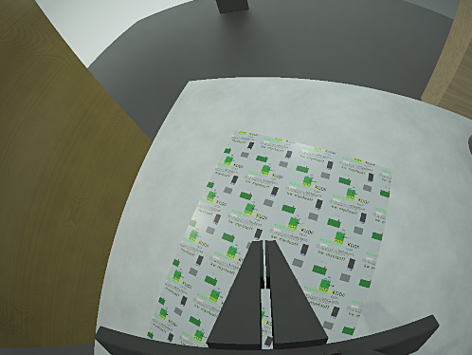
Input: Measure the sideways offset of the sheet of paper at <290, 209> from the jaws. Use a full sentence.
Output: The lateral shift required before the jaws line up with the sheet of paper at <290, 209> is 3.1 centimetres right.
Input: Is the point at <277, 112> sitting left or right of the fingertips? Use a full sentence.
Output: To reach the point at <277, 112>, the hand has to go right.
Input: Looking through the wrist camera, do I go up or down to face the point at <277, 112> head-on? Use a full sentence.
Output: In the wrist camera frame, the gripper points at the point at <277, 112> by going up.
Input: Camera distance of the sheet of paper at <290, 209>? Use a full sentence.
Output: Looking through the camera, the sheet of paper at <290, 209> is about 22.4 centimetres away.
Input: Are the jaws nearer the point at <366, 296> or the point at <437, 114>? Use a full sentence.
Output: Relative to the fingertips, the closer of the point at <366, 296> and the point at <437, 114> is the point at <366, 296>.
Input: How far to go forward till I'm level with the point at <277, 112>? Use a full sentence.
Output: The forward distance from the fingertips along the approach axis to the point at <277, 112> is 21.3 centimetres.
